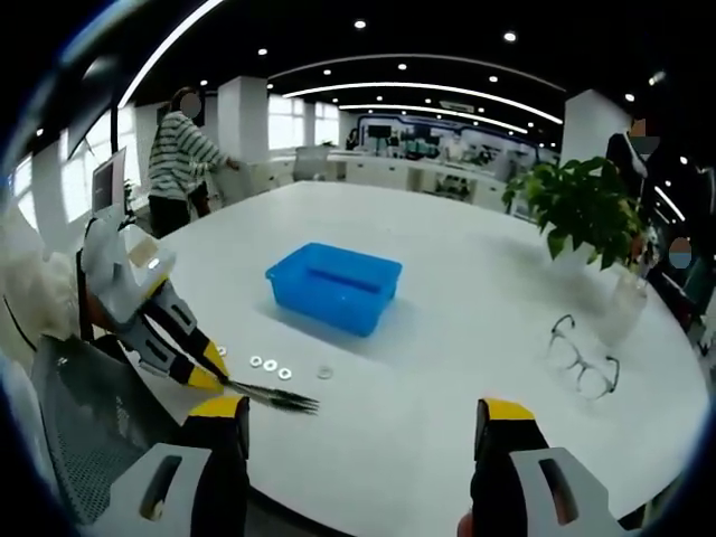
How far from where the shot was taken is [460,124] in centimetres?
446.0

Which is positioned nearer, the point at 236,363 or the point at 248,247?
the point at 236,363

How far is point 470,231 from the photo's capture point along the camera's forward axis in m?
0.646

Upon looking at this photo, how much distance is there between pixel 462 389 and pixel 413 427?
7.4cm

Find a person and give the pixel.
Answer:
(191, 157)

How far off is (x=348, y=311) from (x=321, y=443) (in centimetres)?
15.1

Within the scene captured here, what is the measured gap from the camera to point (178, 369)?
6.49 inches

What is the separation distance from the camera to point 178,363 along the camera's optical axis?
16.8 centimetres

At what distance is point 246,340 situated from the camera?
0.274 meters

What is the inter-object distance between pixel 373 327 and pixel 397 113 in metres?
6.515

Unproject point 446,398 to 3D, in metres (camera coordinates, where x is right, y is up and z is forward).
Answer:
(0.092, -0.118, 0.220)

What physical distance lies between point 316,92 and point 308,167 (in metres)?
3.878

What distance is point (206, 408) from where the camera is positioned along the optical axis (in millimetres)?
83

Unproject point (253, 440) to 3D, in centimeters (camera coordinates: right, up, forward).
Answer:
(-10.0, -14.3, 17.1)

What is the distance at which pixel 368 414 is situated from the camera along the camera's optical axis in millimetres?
207

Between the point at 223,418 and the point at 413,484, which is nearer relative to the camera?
the point at 223,418

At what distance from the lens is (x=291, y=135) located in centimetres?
483.3

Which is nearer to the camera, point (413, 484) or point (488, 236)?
point (413, 484)

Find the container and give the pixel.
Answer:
[333,285]
